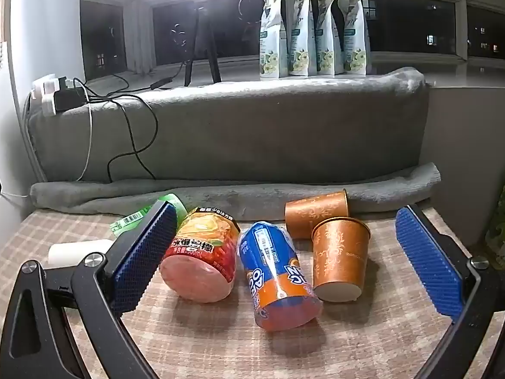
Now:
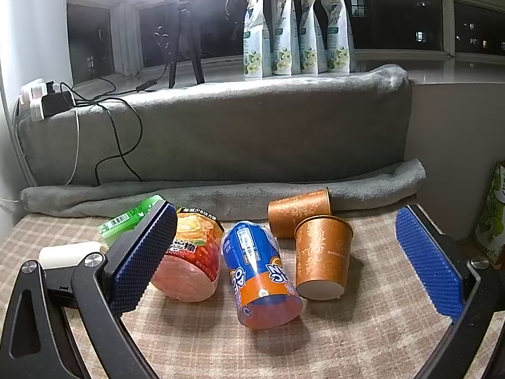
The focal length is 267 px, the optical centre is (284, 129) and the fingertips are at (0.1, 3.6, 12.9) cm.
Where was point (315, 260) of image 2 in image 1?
[334, 262]
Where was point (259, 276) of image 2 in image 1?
[278, 278]
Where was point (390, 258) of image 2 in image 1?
[405, 260]
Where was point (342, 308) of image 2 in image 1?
[358, 310]
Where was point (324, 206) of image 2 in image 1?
[342, 208]
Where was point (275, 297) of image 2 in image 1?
[292, 299]
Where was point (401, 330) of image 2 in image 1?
[416, 333]
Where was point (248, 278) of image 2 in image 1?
[266, 280]
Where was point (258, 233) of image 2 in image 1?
[276, 234]
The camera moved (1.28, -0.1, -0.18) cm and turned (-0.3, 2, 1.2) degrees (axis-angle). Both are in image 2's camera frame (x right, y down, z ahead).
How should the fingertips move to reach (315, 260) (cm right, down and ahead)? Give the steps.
Same point in image 1: (334, 262)
Lens distortion: too large to triangulate
Depth ≈ 24.7 cm
Right of the camera ≈ 3.2 cm
Down from the camera ≈ 13.4 cm
From the fingertips = (right, down, depth) − fingertips = (3.2, 13.4, 24.7) − (0.1, 3.6, 12.9) = (3.1, 9.8, 11.8) cm
Between the fingers? no
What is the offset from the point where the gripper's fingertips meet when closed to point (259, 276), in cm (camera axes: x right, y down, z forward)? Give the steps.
Same point in image 1: (278, 278)
Lens distortion: too large to triangulate
Depth ≈ 22.3 cm
Right of the camera ≈ -2.3 cm
Down from the camera ≈ 13.9 cm
From the fingertips = (right, down, depth) − fingertips = (-2.3, 13.9, 22.3) − (0.1, 3.6, 12.9) = (-2.4, 10.3, 9.4) cm
Between the fingers? no
